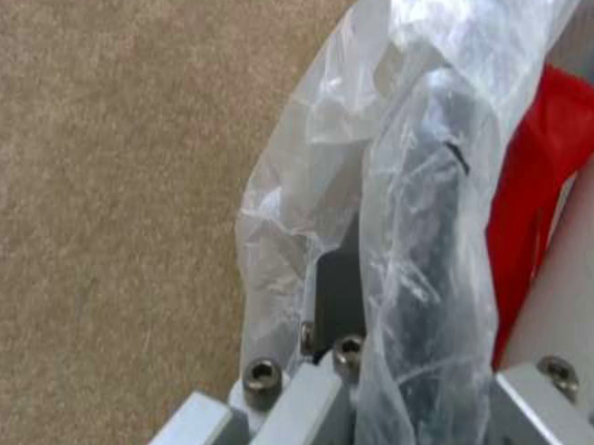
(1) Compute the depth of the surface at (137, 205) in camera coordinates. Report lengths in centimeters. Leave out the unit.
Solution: 36.4
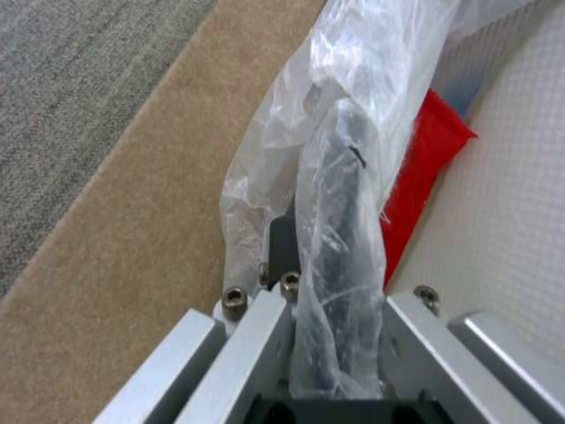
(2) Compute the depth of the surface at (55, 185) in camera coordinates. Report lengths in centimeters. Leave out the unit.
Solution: 32.9
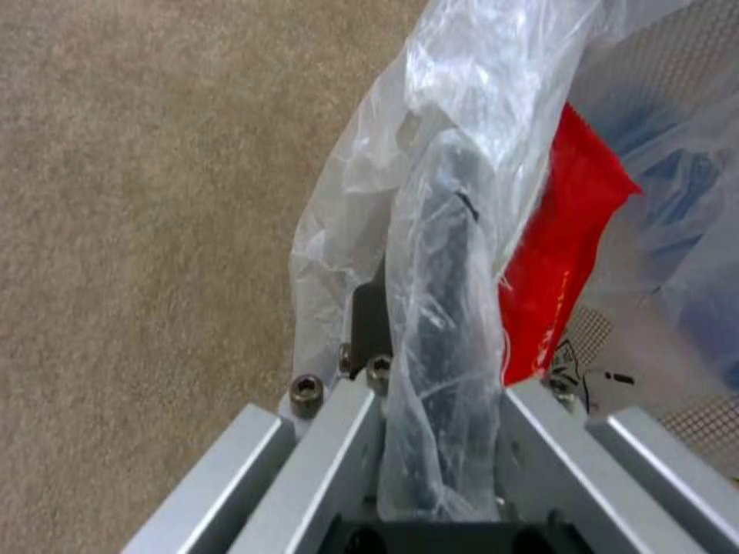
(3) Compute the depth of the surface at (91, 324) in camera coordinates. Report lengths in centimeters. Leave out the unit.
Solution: 30.0
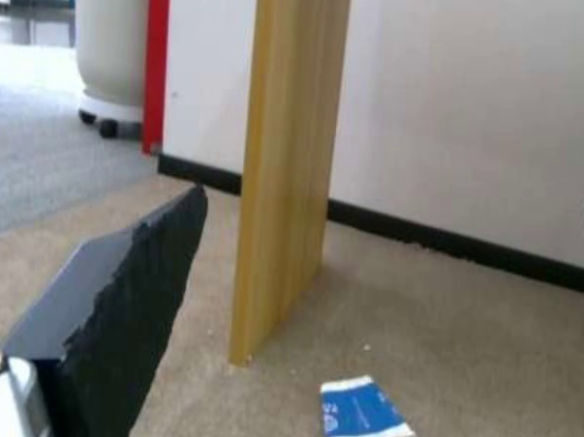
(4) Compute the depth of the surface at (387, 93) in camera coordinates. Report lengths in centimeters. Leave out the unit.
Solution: 119.7
